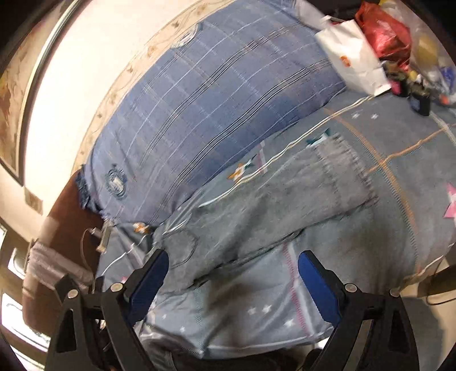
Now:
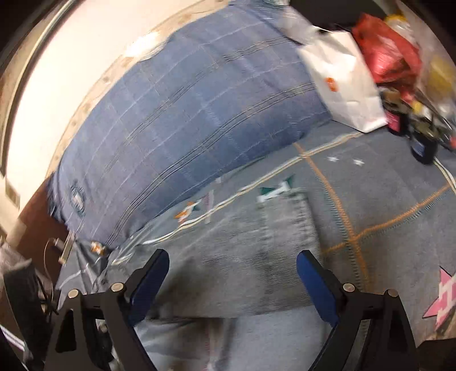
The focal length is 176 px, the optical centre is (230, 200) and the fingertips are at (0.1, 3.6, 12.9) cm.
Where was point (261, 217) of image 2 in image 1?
[317, 154]
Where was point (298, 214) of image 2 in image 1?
[343, 148]
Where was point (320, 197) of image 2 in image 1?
[353, 140]
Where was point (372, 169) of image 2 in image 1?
[385, 120]
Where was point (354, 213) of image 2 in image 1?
[379, 148]
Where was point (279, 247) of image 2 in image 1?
[336, 167]
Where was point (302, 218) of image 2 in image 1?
[347, 149]
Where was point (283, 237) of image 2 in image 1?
[338, 162]
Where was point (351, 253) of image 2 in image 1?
[385, 175]
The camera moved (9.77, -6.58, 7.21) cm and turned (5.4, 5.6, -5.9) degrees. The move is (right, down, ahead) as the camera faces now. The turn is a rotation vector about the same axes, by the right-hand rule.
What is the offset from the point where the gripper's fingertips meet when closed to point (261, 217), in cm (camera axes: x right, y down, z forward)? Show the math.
Same point in image 1: (317, 154)
Lens distortion: too large to triangulate
Depth ≈ 24.5 cm
Right of the camera = (x − centre x) × depth / focal length = (261 − 230) × 24.5 / 176 = 4.3 cm
Down from the camera = (y − centre y) × depth / focal length = (217 − 200) × 24.5 / 176 = 2.4 cm
Offset = (right, down, depth) − fingertips = (4.3, 2.4, 24.5) − (0.1, 3.6, 12.9) = (4.2, -1.2, 11.6) cm
If I closed now, would that point be between the fingertips? no
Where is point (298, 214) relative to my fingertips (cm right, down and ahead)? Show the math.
Same point in image 1: (343, 148)
Lens distortion: too large to triangulate
Depth ≈ 21.1 cm
Right of the camera ≈ 8.7 cm
Down from the camera ≈ 1.7 cm
Offset = (right, down, depth) − fingertips = (8.7, 1.7, 21.1) − (0.1, 3.6, 12.9) = (8.6, -1.9, 8.2) cm
If I closed now, would that point be between the fingertips? no
